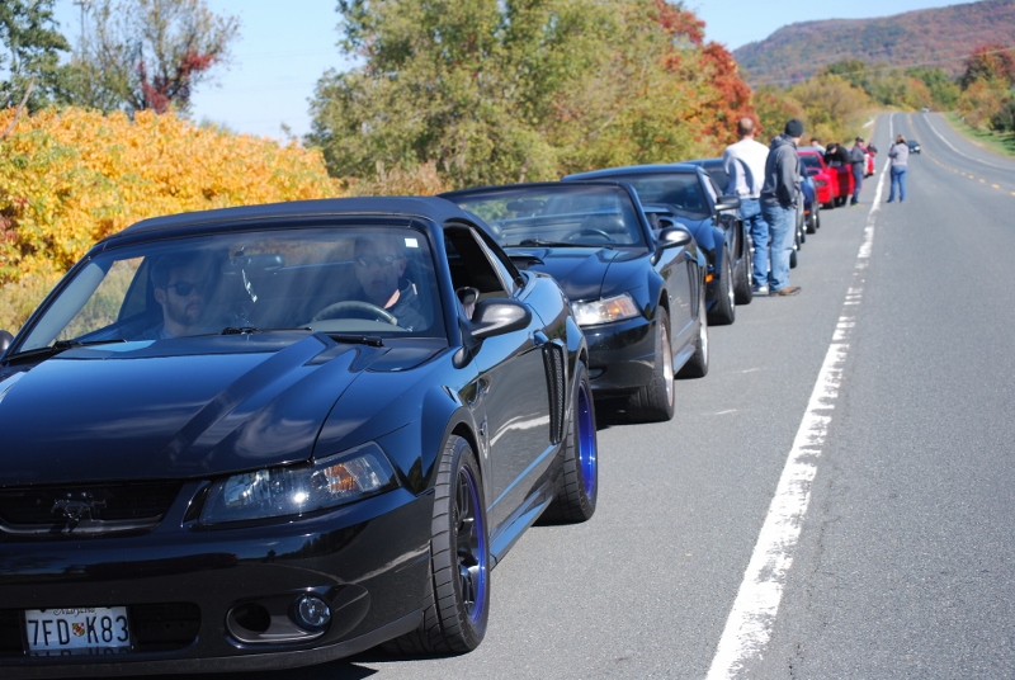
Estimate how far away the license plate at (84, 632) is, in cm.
612.0
